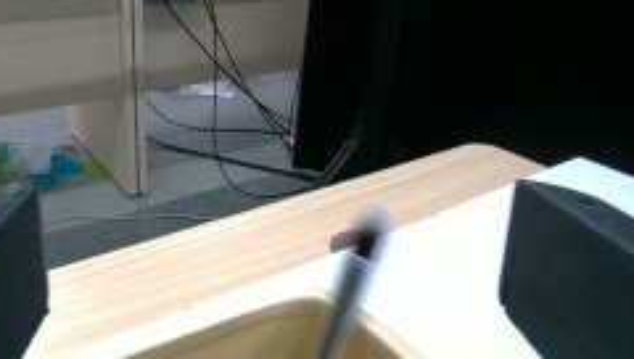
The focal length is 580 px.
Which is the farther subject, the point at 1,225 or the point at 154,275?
the point at 154,275

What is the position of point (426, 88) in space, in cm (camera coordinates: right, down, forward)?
(23.9, -20.5, 133.3)

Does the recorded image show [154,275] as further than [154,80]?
No

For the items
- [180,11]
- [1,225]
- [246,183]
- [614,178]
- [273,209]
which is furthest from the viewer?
[246,183]

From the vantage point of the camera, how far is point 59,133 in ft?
6.300

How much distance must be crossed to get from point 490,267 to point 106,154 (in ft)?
5.068

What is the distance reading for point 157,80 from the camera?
1538 mm

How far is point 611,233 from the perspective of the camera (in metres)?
0.082

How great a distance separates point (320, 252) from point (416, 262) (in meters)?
0.070

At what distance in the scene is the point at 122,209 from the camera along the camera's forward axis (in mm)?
1588

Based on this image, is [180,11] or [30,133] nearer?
[180,11]

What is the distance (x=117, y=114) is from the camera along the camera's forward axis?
1590 millimetres

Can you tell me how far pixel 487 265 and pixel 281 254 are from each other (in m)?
0.133

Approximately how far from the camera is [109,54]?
1421 millimetres

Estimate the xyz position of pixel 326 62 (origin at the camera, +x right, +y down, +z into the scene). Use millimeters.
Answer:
(17, -278, 1369)

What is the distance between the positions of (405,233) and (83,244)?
123.0 cm

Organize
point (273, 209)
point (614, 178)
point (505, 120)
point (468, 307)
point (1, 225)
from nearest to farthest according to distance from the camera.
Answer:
point (1, 225) < point (468, 307) < point (273, 209) < point (614, 178) < point (505, 120)

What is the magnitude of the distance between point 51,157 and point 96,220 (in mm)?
393

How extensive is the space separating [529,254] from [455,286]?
270 mm

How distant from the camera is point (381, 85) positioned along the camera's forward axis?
135.9 cm

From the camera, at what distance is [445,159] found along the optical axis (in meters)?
0.561

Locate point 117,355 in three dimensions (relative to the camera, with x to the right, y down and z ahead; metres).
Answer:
(-0.046, 0.040, 0.126)

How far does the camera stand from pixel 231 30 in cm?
160.3
